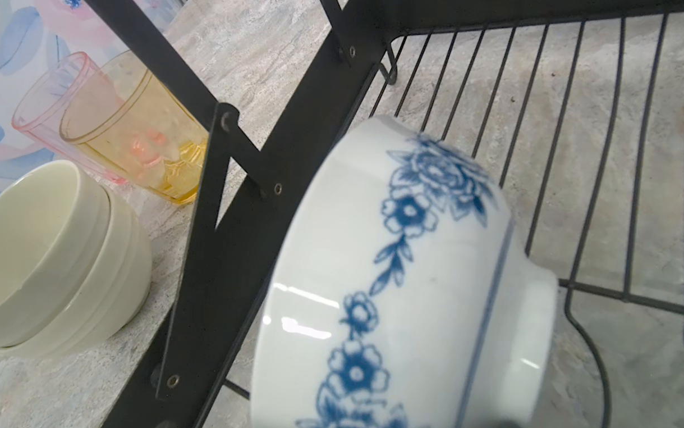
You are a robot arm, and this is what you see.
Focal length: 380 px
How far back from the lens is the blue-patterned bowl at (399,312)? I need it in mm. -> From the lens, the blue-patterned bowl at (399,312) is about 76 mm away.
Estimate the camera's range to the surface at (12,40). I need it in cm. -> The surface at (12,40) has a depth from the camera of 46.6 cm.
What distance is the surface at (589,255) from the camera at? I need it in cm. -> The surface at (589,255) has a depth from the camera of 16.9 cm.
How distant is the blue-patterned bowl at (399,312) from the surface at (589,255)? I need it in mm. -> A string stretched from the surface at (589,255) to the blue-patterned bowl at (399,312) would measure 136 mm.
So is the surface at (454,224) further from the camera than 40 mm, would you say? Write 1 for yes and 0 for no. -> 1
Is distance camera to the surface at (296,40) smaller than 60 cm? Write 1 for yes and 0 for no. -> 1
